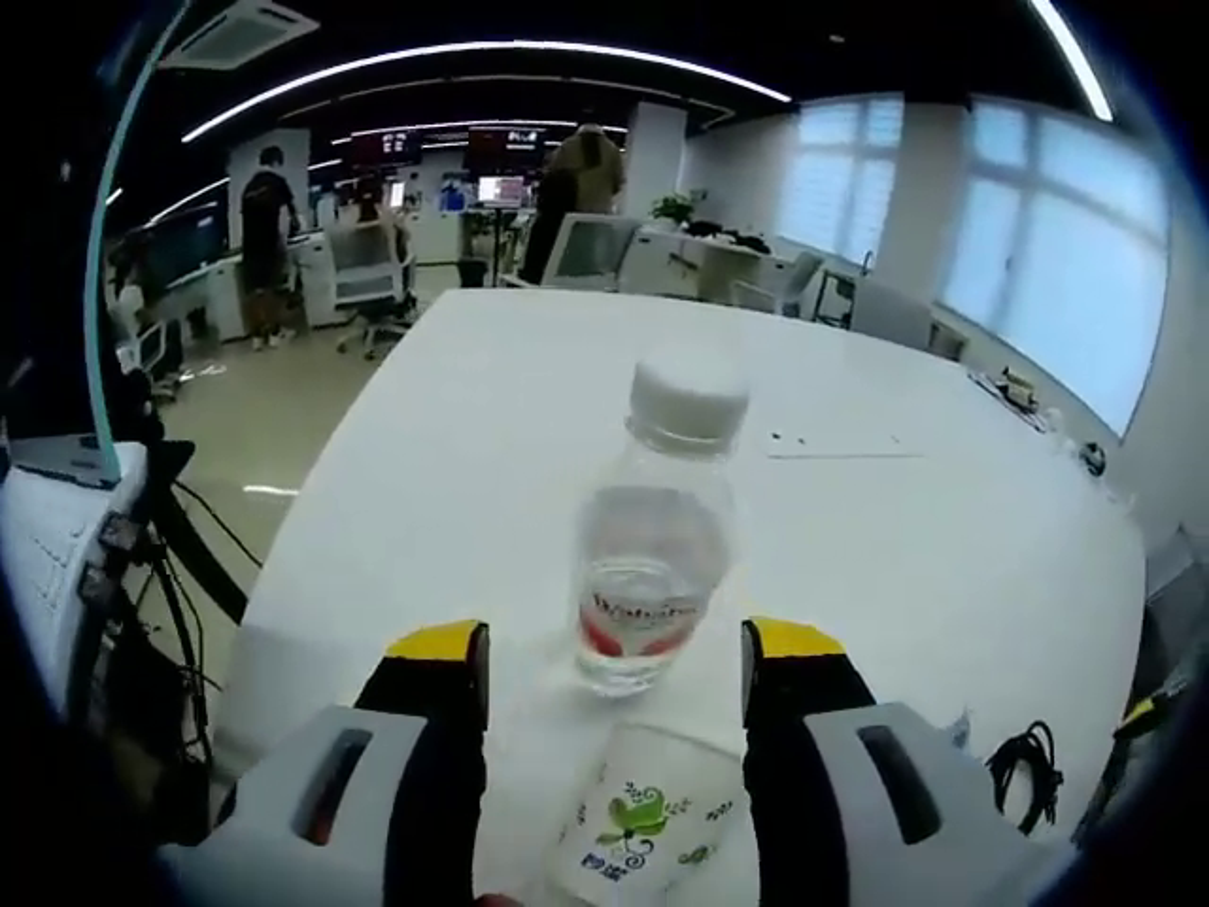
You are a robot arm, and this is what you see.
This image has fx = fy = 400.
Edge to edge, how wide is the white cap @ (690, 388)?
Probably around 30 mm.

